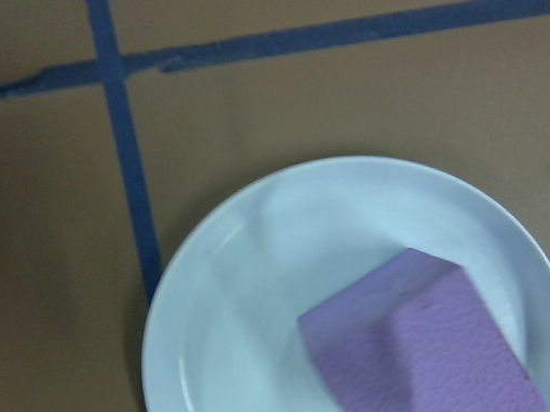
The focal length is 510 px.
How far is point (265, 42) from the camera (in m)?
0.216
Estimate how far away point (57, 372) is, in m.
0.243
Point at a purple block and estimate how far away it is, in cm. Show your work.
Location: (407, 345)
Opposite edges: (344, 410), (492, 319)
Span in the image = sqrt((492 - 344)^2 + (410 - 319)^2) = 174 px
True span ≈ 6.1 cm
Distance = focal length * true span / span in the image = 510 * 6.1 / 174 = 17.9 cm
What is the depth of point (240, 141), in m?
0.224
